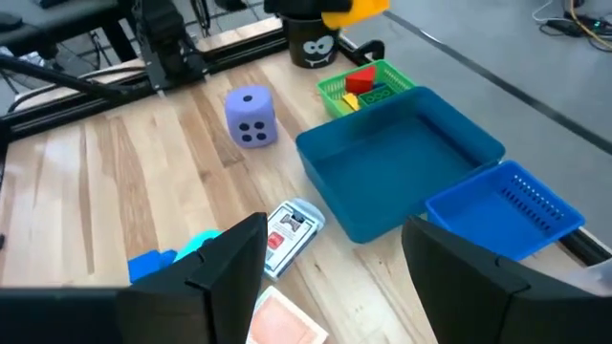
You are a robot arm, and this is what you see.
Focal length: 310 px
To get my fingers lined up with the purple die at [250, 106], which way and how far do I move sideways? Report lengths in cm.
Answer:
Lining my fingers up with the purple die at [250, 106] takes a sideways move of 10.3 cm left.
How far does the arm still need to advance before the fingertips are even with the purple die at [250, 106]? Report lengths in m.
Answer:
Only counting the approach direction, the purple die at [250, 106] is forward of the fingertip plane by 0.417 m.
